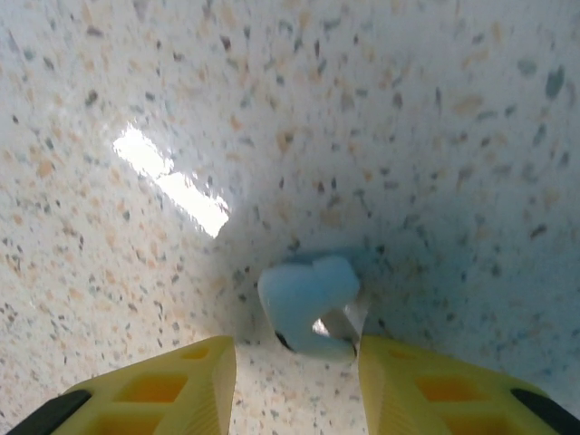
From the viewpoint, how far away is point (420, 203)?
0.251ft

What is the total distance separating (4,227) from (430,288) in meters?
0.117

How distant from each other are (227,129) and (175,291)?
0.047 metres

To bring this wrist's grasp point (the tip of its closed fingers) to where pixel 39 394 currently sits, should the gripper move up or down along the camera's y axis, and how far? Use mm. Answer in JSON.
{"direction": "down", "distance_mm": 27}

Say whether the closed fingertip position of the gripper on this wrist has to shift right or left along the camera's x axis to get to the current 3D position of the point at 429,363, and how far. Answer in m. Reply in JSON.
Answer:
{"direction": "right", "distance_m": 0.027}

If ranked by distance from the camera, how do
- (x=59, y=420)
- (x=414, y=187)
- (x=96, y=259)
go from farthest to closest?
(x=96, y=259) → (x=414, y=187) → (x=59, y=420)

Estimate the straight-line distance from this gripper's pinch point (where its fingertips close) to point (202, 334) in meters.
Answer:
0.028

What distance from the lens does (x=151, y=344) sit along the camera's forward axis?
0.106 meters

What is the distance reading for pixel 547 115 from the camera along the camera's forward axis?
2.62 inches

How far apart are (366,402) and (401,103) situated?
6.9 centimetres

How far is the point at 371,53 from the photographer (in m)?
0.068

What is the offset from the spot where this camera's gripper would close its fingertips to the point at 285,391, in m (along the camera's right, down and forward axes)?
(-0.003, 0.015, 0.009)

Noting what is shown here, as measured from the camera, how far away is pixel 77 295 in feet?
0.343

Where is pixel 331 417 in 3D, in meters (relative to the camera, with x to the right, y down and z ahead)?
(0.012, 0.057, 0.103)

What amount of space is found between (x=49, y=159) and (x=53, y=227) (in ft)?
0.064

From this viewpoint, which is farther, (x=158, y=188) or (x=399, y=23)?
(x=158, y=188)

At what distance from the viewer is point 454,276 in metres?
0.081

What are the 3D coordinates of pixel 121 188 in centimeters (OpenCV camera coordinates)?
(-4.3, -0.8, 8.9)

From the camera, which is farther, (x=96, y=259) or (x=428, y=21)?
(x=96, y=259)

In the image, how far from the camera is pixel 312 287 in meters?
0.078

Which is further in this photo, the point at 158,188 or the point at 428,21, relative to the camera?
the point at 158,188

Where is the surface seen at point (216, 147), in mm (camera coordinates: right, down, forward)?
(-17, -17, 81)

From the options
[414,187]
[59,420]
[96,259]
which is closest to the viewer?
[59,420]

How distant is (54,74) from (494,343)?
122 mm

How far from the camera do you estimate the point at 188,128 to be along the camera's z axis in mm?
80

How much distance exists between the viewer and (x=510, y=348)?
85mm

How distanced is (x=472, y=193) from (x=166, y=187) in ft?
0.229
